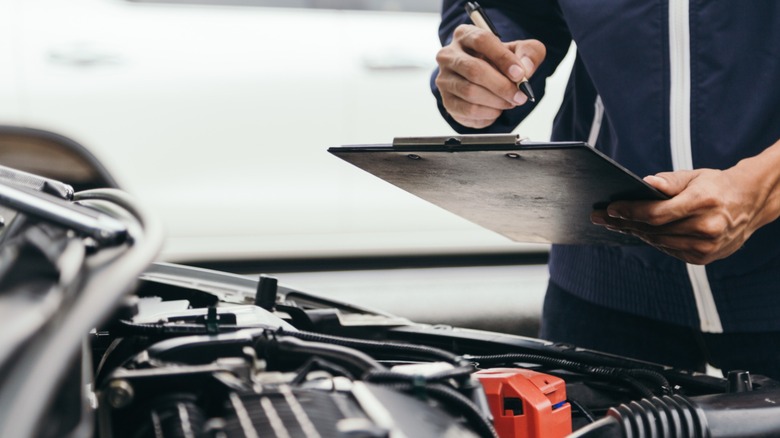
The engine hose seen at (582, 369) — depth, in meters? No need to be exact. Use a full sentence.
The engine hose seen at (582, 369) is at a depth of 1.3 metres.

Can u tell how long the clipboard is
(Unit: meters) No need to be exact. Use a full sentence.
Physically, the clipboard is about 0.3 metres in length.

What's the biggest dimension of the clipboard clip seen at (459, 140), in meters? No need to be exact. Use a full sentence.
Along its longest axis, the clipboard clip seen at (459, 140) measures 0.1 metres.

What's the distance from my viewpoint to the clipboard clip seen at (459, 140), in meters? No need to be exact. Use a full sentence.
Along the camera's viewing axis, the clipboard clip seen at (459, 140) is 1.1 metres out.

